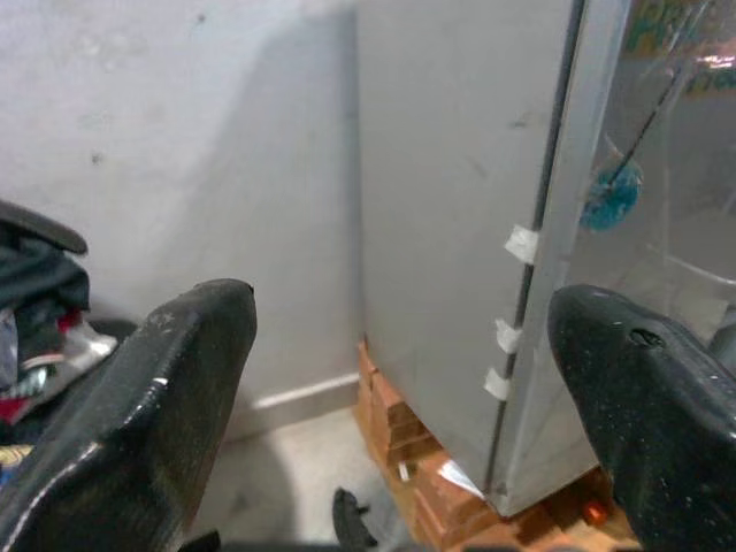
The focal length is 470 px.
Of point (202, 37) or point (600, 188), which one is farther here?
point (202, 37)

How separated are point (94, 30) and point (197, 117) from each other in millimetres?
167

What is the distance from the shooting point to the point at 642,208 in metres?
0.475

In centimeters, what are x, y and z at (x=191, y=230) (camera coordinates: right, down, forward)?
(-30.5, -8.1, 80.5)

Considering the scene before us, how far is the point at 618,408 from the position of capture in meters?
0.076

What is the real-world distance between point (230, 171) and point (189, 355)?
0.772 metres

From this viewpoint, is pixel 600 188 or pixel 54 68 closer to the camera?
pixel 600 188

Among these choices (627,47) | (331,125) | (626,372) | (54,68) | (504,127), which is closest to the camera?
(626,372)

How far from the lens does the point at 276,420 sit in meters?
1.046

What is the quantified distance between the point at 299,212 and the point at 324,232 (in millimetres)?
65

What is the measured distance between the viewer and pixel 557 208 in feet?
1.461

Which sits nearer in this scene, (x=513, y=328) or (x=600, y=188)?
(x=600, y=188)

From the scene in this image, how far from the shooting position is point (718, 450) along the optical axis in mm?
58

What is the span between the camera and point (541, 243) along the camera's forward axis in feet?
1.553

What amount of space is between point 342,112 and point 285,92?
10.2cm

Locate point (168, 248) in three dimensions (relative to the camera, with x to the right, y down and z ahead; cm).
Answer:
(-34.5, -4.9, 80.5)

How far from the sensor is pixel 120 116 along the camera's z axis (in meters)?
0.692

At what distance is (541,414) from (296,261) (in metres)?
0.516

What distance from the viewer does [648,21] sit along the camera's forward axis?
1.201 feet

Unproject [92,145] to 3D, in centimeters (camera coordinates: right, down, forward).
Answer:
(-41.2, -19.7, 69.5)

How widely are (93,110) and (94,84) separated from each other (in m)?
0.037

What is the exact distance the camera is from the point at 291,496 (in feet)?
3.032

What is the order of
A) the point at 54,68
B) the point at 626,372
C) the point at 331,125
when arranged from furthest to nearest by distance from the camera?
the point at 331,125, the point at 54,68, the point at 626,372
